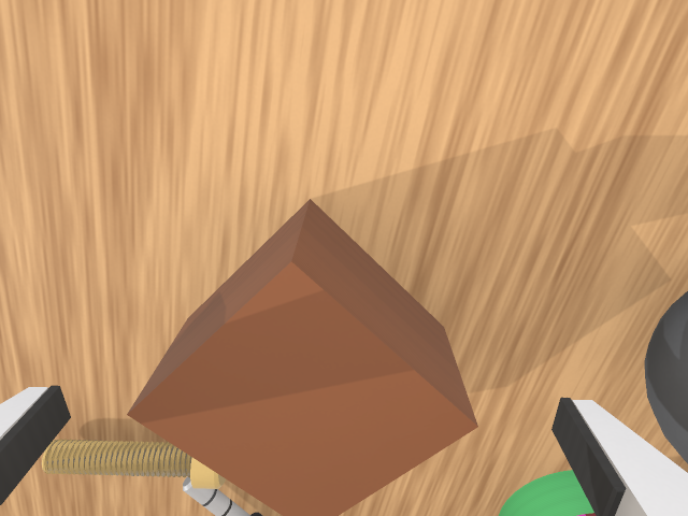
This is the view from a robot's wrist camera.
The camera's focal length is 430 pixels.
Does the camera see the surface at (468, 227) at a greater distance than the bolt at (127, 460)? Yes or no?
no
How far from the camera would you say the block at (309, 375) is, in centimetres? Round it. Number only.
8
Camera-wise, the surface at (434, 198) or the surface at (670, 456), which is closer?
surface at (434, 198)
